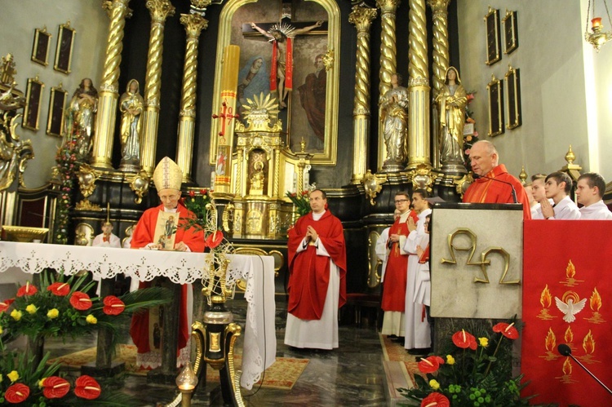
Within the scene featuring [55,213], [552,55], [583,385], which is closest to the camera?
[583,385]

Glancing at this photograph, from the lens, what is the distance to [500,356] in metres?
2.93

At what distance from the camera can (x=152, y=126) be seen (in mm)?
11414

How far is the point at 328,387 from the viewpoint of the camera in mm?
4398

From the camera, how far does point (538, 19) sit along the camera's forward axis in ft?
28.5

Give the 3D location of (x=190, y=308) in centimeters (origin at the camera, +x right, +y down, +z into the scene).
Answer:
(-109, 99, 502)

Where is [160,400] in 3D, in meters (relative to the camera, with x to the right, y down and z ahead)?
(-1.02, 1.38, 3.75)

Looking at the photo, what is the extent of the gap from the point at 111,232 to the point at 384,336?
18.6ft

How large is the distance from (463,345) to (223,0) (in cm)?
1148

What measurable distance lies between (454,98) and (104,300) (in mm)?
8377

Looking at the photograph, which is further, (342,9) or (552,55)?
(342,9)

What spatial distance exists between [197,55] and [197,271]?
9581mm

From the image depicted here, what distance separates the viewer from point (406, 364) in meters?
5.13

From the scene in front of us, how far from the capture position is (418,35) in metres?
10.5

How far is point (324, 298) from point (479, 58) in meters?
6.80

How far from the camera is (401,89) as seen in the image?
34.3ft

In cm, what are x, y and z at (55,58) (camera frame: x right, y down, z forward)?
(-517, -300, 1101)

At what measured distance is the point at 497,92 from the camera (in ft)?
32.2

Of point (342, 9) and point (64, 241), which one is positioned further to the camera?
point (342, 9)

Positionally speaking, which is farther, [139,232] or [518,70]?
[518,70]

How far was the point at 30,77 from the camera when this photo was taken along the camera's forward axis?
34.4ft

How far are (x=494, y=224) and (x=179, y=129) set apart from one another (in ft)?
32.1

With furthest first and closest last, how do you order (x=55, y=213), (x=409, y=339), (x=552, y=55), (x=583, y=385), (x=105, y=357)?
(x=55, y=213), (x=552, y=55), (x=409, y=339), (x=105, y=357), (x=583, y=385)
